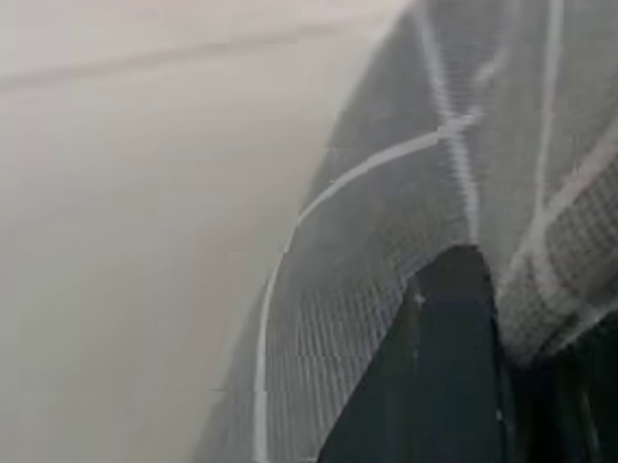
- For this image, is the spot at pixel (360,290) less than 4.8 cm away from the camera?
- Nope.
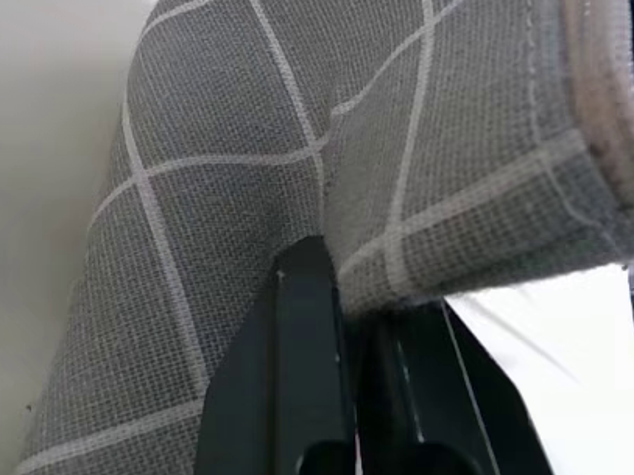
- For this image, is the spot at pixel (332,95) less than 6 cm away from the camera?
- Nope.
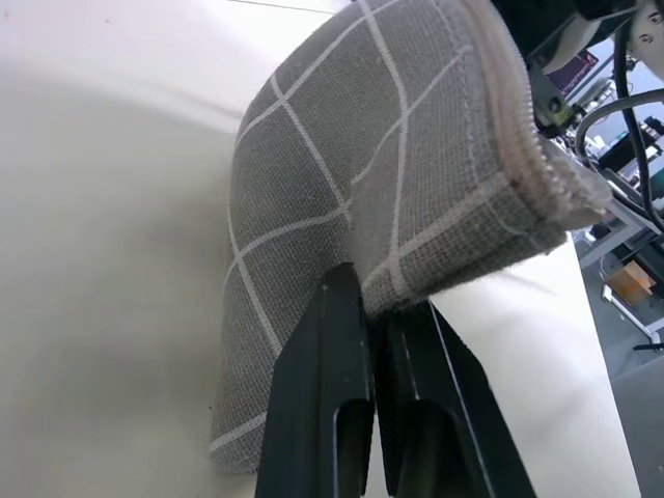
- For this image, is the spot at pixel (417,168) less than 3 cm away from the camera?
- Nope.
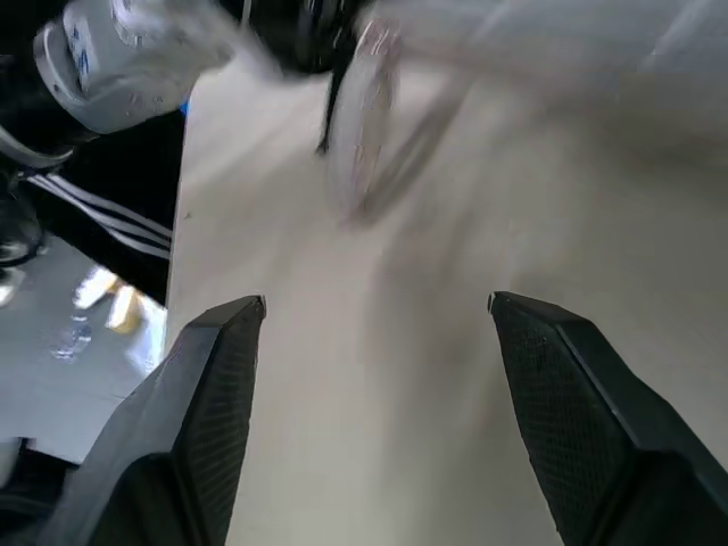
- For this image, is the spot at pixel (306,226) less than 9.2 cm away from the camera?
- Nope.
